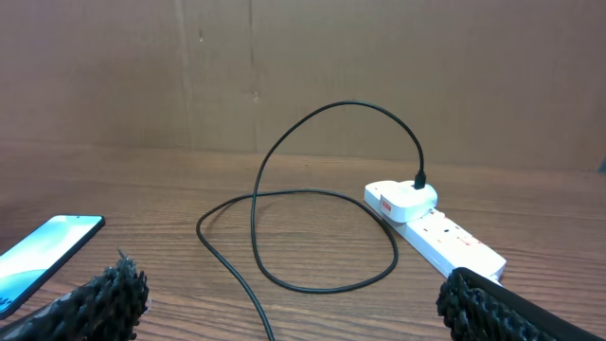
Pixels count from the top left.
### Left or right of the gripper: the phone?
Hmm, left.

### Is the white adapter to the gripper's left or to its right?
My answer: right.

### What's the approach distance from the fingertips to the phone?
I'd say 0.197 meters.

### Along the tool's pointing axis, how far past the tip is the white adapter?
0.254 meters more.

